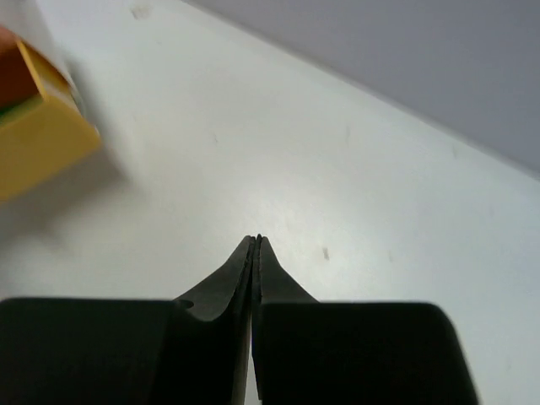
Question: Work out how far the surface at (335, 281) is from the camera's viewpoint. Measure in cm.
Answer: The depth is 37.8 centimeters.

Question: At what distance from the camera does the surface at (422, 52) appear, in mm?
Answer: 349 millimeters from the camera.

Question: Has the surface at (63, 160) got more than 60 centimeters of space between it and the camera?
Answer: nope

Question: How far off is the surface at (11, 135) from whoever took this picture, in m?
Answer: 0.272 meters or so.

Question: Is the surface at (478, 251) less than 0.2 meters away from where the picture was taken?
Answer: nope

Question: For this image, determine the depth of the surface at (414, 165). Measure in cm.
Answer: About 40.9 centimeters.

